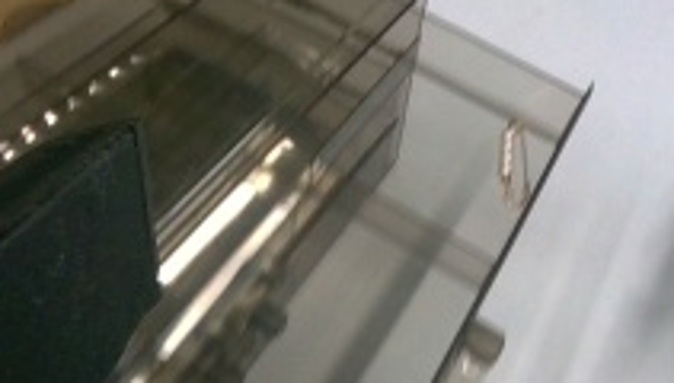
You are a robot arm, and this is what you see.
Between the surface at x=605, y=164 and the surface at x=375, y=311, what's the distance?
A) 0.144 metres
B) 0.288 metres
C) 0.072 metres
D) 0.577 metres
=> A)
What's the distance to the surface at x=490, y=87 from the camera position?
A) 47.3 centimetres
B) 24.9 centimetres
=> B)
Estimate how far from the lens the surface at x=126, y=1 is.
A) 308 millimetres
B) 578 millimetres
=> A)
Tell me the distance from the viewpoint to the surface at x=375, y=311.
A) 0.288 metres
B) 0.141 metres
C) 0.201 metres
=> A)
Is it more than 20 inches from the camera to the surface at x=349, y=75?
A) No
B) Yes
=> A)
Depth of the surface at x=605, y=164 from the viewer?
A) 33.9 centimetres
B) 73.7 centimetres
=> A)
